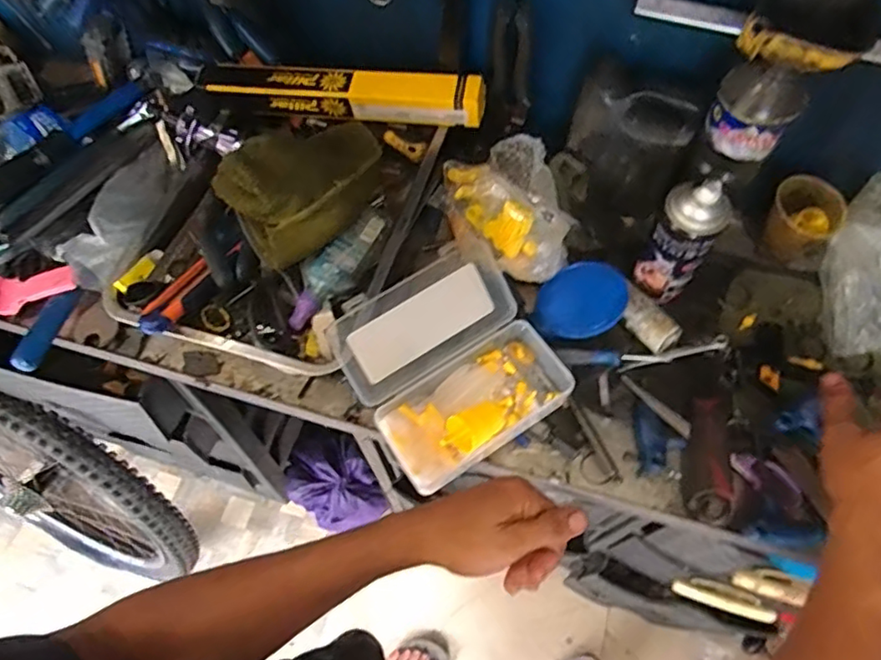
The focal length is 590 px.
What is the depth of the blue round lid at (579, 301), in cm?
68.2
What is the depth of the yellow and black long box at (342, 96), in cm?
72.4
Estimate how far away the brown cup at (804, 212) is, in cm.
69.0
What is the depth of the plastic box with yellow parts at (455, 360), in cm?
61.5
